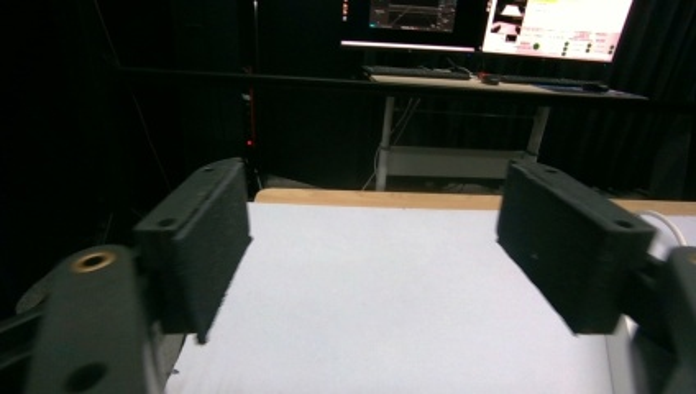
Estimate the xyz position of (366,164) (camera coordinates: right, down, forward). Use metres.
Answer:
(0.109, -0.191, 2.102)

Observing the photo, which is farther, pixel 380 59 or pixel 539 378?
pixel 380 59

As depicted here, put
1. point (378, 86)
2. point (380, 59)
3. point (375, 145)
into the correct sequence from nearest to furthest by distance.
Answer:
point (378, 86) → point (380, 59) → point (375, 145)

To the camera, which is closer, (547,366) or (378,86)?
(547,366)

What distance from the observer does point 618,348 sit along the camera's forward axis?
0.24 meters

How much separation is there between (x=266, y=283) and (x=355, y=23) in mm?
1499

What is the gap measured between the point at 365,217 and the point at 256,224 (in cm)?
13.0

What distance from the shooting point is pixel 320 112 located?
79.52 inches

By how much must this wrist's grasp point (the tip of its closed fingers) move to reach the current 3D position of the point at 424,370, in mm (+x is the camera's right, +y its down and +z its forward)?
(41, 113, 125)

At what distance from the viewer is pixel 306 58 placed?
1.87 m

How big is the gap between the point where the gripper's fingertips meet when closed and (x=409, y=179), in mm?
1999

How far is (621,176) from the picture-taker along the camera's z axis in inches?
86.56

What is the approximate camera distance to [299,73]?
1907 mm

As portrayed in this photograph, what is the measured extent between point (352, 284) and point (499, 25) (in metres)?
1.61

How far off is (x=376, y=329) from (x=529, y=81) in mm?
1507

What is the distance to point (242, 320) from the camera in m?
0.27

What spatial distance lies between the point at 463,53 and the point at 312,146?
955mm

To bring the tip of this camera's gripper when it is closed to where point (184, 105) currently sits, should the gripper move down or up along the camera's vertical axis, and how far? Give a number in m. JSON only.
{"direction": "up", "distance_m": 0.364}

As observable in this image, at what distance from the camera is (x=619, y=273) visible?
7.3 centimetres

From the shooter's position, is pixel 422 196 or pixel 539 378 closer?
pixel 539 378

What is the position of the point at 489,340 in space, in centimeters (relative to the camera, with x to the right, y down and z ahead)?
(10.5, 10.6, 26.3)

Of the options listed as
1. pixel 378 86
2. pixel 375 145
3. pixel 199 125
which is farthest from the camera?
pixel 375 145

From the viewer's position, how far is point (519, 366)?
0.24 meters

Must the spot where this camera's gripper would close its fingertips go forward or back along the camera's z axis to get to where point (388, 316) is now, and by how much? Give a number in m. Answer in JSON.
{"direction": "forward", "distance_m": 0.170}

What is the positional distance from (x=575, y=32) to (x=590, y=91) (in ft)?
1.11

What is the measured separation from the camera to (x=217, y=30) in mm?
1300

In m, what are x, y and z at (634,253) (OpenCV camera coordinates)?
(0.057, 0.011, 0.071)
